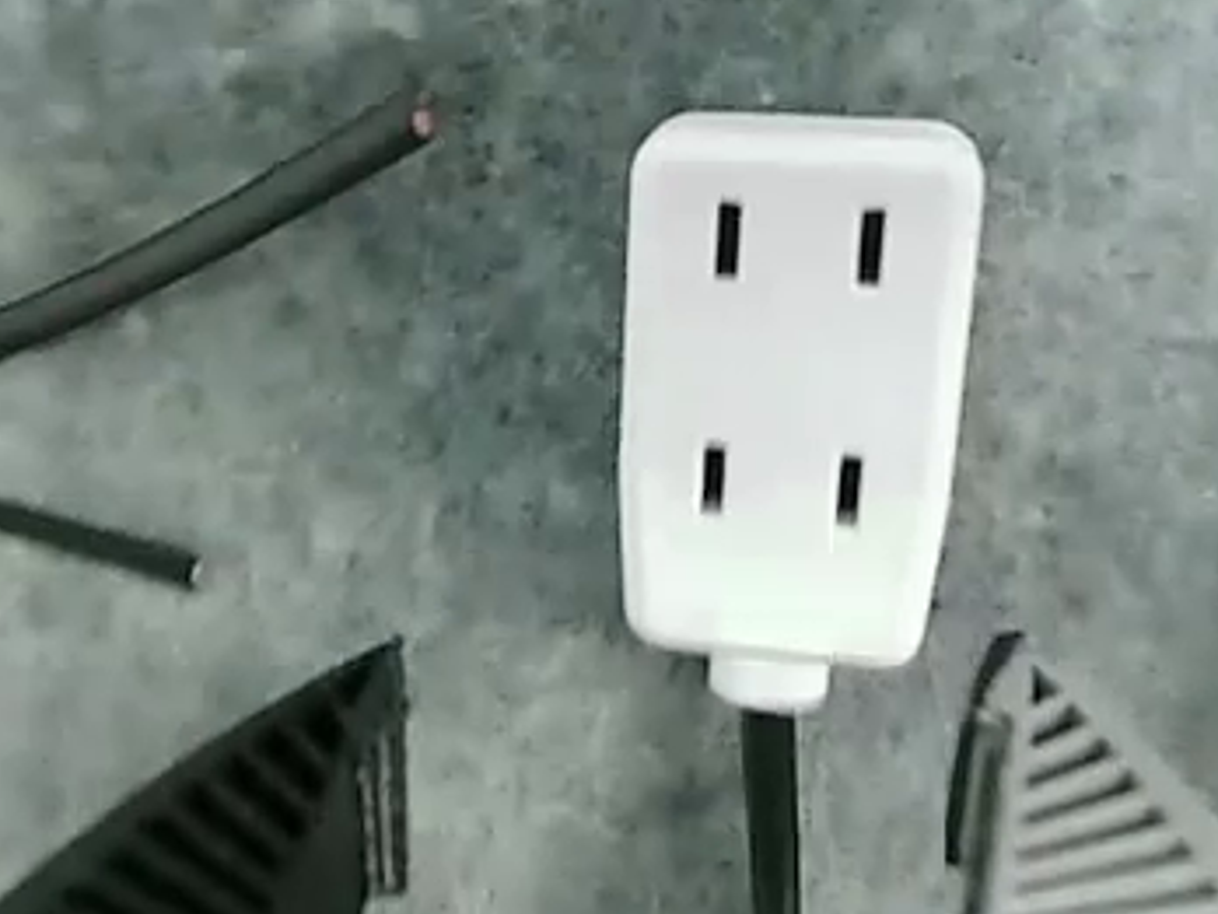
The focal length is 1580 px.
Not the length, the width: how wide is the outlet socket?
30 millimetres
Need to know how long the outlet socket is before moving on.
48 millimetres
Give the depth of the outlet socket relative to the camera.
138 millimetres
